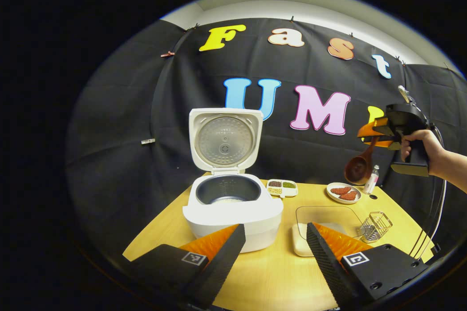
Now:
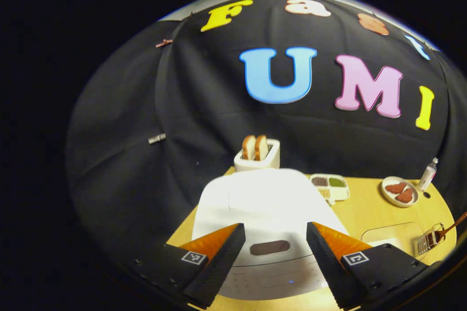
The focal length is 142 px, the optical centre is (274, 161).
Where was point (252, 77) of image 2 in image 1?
[230, 101]
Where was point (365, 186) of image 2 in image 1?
[313, 188]
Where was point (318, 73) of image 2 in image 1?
[280, 100]
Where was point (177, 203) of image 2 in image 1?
[156, 199]
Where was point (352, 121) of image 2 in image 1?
[303, 138]
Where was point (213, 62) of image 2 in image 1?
[203, 85]
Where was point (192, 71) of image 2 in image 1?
[186, 89]
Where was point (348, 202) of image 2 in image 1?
[297, 198]
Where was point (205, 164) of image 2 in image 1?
[184, 168]
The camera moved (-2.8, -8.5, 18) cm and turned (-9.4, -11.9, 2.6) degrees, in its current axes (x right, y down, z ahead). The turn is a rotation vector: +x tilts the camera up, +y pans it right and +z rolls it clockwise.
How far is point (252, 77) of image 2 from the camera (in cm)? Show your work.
Same point in image 1: (230, 101)
Lens distortion: too large to triangulate
Estimated depth ≈ 49.2 cm
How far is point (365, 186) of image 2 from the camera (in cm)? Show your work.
Same point in image 1: (313, 188)
Lens distortion: too large to triangulate
Estimated depth ≈ 51.6 cm
